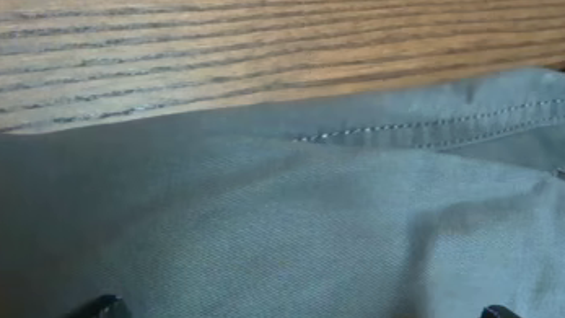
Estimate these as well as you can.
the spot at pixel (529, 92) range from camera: 19.1 centimetres
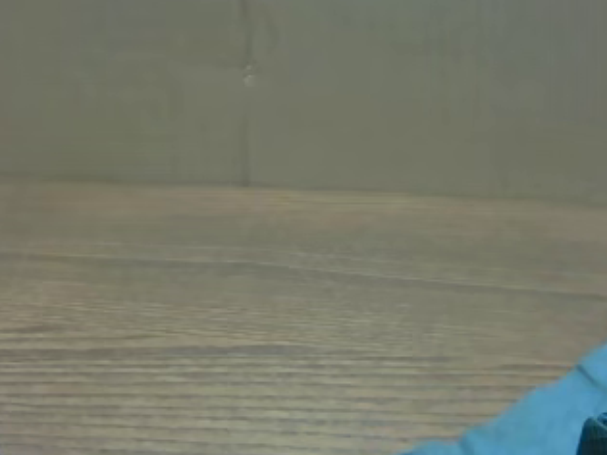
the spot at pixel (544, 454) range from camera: 32.6 centimetres
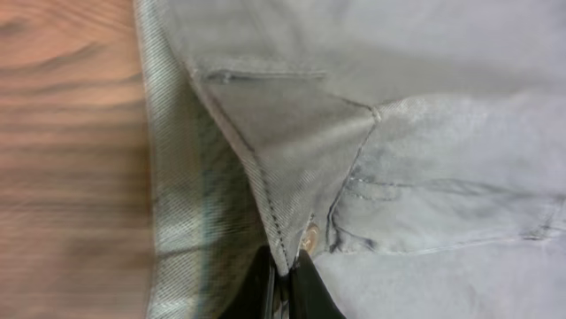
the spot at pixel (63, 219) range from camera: 12.9 centimetres
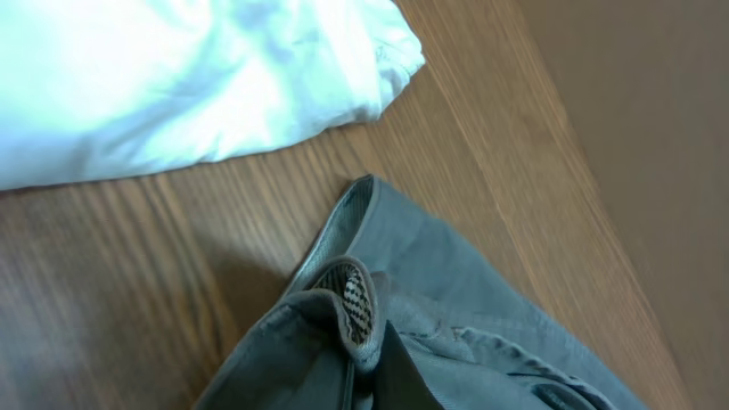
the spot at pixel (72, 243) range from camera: 15.6 centimetres
